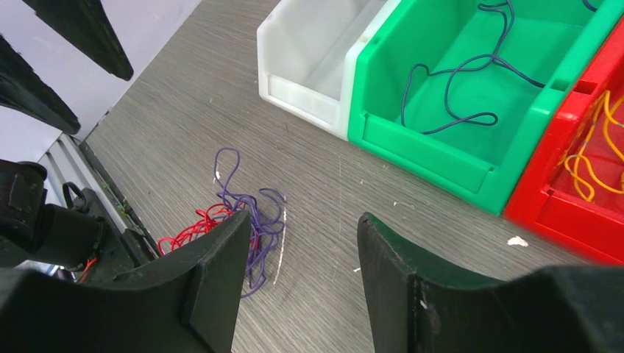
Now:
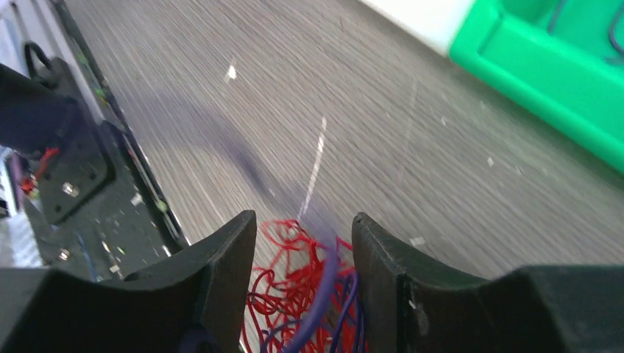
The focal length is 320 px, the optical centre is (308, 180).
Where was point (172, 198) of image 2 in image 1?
hidden
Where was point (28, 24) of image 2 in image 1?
[60, 167]
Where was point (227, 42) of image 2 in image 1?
[210, 154]
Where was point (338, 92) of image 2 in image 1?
[291, 175]
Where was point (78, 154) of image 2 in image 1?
[110, 259]
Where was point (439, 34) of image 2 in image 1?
[339, 130]
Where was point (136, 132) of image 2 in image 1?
[152, 233]
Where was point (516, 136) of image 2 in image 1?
[407, 183]
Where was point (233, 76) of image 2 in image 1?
[218, 177]
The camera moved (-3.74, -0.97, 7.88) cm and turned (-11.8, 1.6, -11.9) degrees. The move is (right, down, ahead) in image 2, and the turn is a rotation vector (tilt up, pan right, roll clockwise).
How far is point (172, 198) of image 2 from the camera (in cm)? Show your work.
Match in image 1: hidden, so can't triangulate
Depth by eye ≈ 23.8 cm
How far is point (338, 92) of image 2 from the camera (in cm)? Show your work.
Match in image 1: (291, 175)
Lens distortion: small
Without the rotation = (291, 175) rotated by (11.8, -1.6, 11.9) degrees = (290, 104)
Shift in x = 290 − 338 = -48 px
Pixels from centre = 290 − 308 = -18 px
Depth = (focal length × move right − pixels from centre × move ahead) / shift = (320 × (-3.74) − (-18) × 7.88) / (-48) = (-1196.8 − (-141.84)) / (-48) = -1054.96 / (-48) = 22.0 cm
